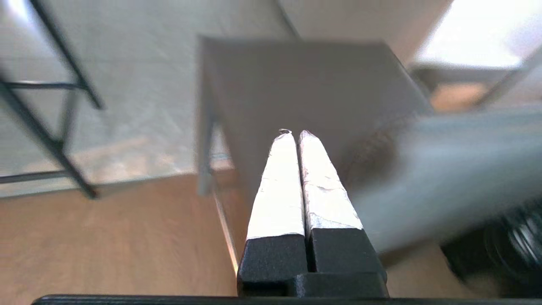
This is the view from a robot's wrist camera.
Which one is farther, camera-wise: the point at (103, 126) or the point at (206, 156)? Answer in a sentence. -> That would be the point at (103, 126).
Say the depth of the point at (309, 21). Answer in a sentence. -> It's about 1.317 metres away.
How much farther than the point at (2, 144) is the point at (468, 77) from the camera? Answer in a sentence. -> It's 0.308 metres farther away.
Camera-to-point at (413, 291) range? Answer in a sentence. -> The camera is 0.898 metres from the point at (413, 291).
How far from the camera would you say the point at (40, 101) is? Answer in a sentence. -> It's roughly 0.981 metres from the lens.
dist the point at (103, 126) to the point at (309, 21)? Answer in a sentence. -> I get 1.010 metres.
